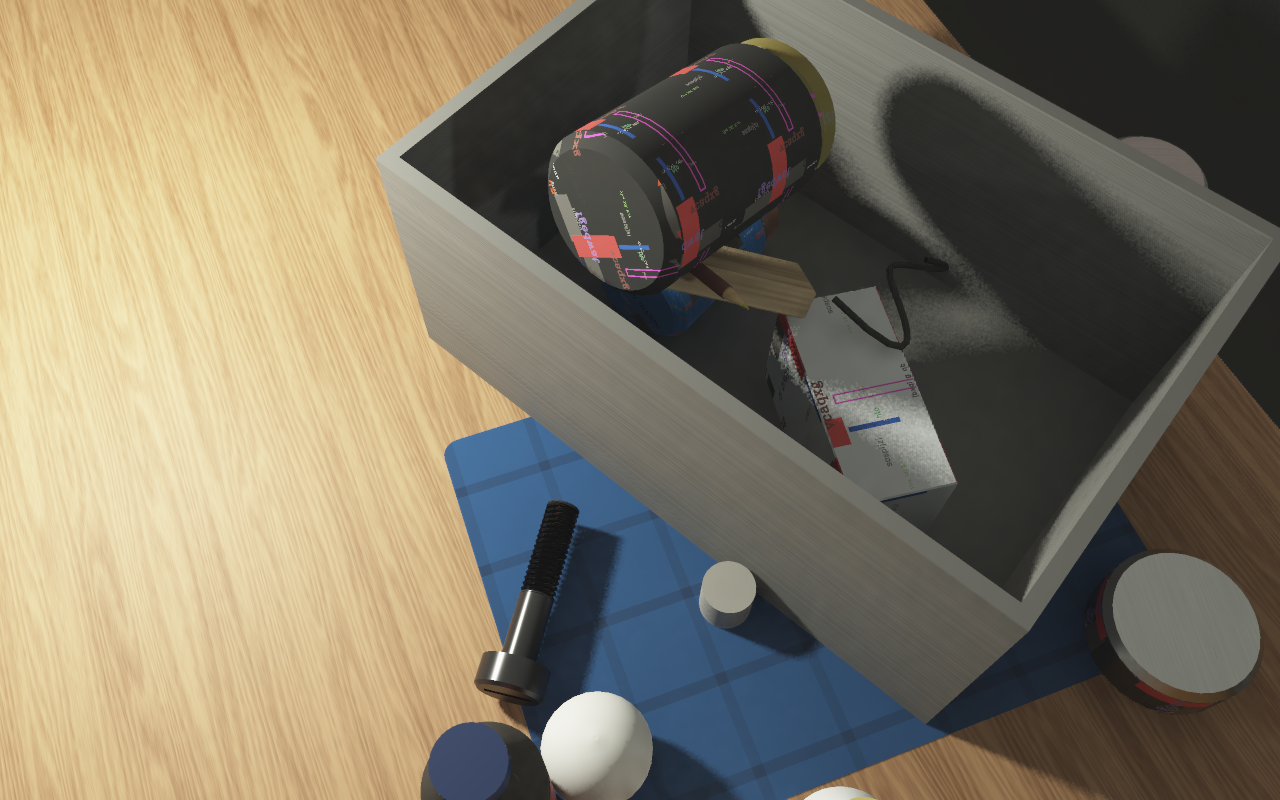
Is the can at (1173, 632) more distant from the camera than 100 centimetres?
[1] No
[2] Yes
1
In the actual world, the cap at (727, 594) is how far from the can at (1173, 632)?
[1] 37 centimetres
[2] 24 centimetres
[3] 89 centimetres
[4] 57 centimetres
2
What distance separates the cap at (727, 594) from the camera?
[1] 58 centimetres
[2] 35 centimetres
1
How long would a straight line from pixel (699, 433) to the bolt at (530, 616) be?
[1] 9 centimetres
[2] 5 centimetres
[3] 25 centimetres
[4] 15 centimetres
4
